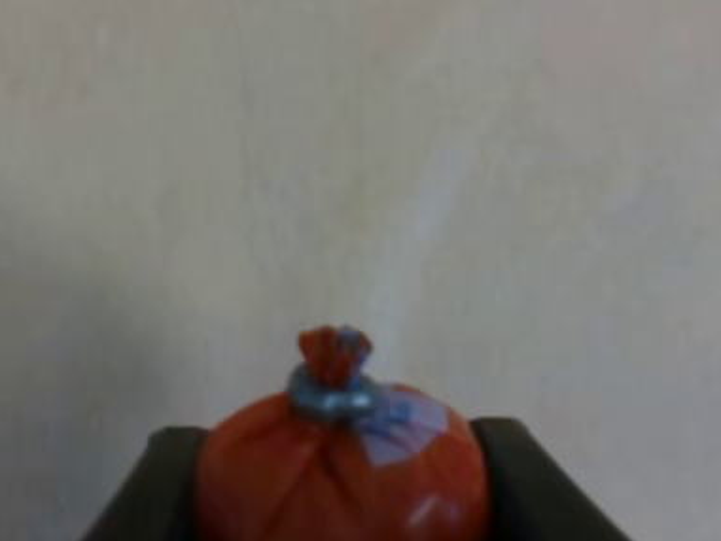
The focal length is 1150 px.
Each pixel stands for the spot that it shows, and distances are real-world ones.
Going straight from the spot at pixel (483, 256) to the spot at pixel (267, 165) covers 36 mm.
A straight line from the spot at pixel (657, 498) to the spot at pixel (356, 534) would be 99 mm long.
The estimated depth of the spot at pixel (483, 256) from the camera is 175 mm.
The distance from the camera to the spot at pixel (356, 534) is 94 mm.
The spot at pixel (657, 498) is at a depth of 181 mm.
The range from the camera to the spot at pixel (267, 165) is 166 mm.
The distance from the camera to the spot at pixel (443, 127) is 174 mm.
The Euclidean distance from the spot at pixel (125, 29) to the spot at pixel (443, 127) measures 49 mm.
